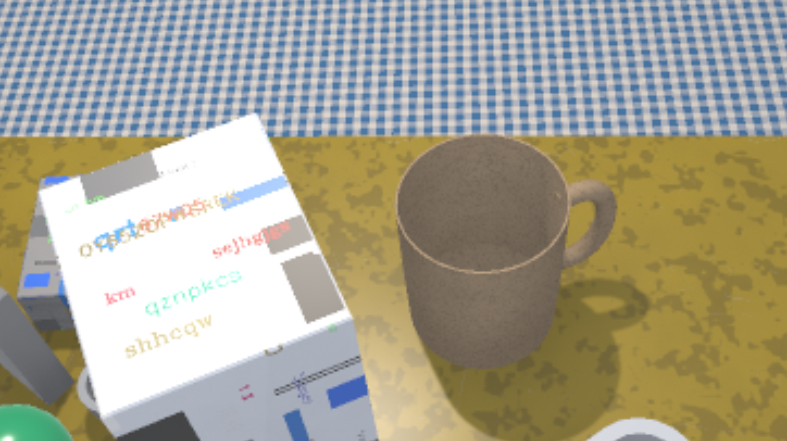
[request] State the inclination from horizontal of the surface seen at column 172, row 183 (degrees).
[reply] 0°
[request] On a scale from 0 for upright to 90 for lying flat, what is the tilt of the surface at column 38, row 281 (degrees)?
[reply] 90°
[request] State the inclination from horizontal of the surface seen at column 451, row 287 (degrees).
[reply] 90°
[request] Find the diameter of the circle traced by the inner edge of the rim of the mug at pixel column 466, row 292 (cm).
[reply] 7.5 cm
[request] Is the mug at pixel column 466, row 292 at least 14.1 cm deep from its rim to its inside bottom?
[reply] No
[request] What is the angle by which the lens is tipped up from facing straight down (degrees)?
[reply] 36°
